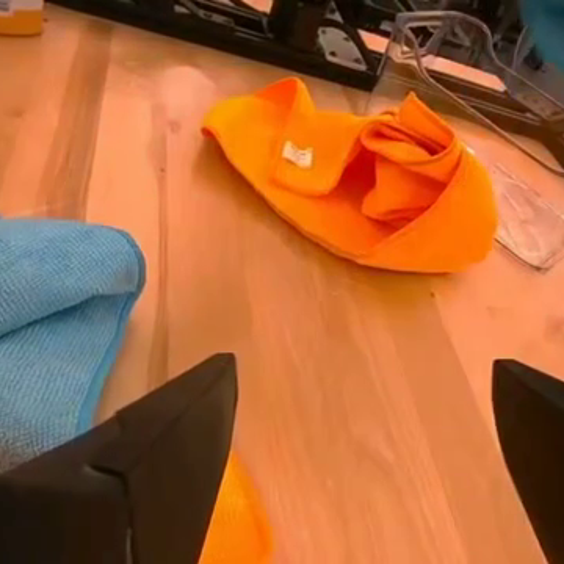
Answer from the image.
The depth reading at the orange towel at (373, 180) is 38cm.
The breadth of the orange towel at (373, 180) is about 19cm.
